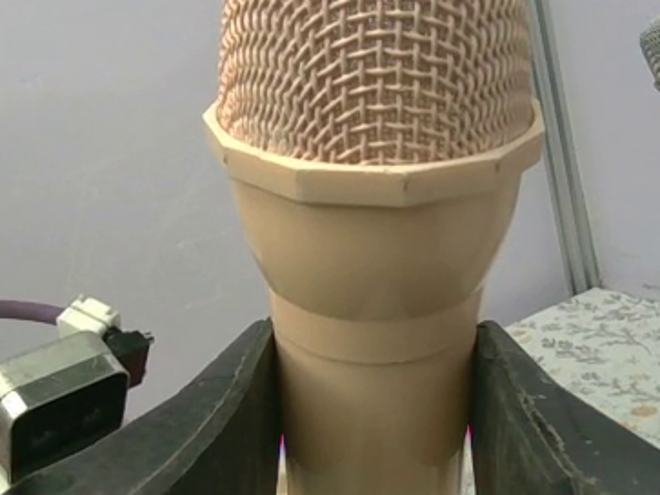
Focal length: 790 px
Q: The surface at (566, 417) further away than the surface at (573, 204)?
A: nope
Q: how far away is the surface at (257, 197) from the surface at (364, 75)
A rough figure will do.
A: 2 cm or so.
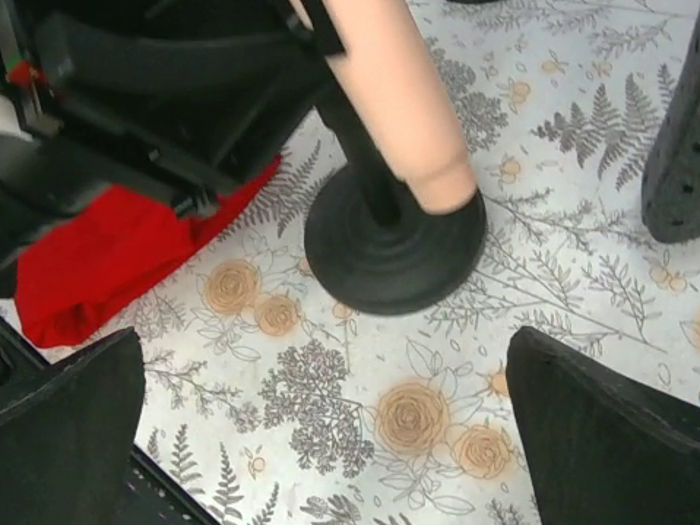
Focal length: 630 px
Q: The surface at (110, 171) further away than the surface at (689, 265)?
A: nope
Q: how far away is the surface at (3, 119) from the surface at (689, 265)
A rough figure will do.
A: 32 cm or so.
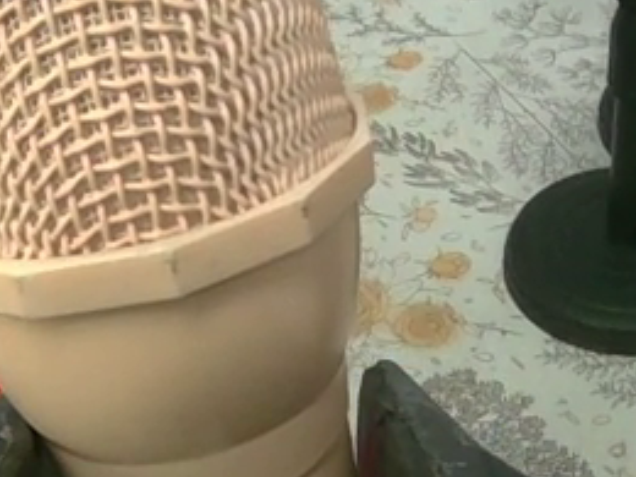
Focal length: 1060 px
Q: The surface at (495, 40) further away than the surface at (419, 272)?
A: yep
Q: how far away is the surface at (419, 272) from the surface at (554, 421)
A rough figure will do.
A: 11 cm or so.
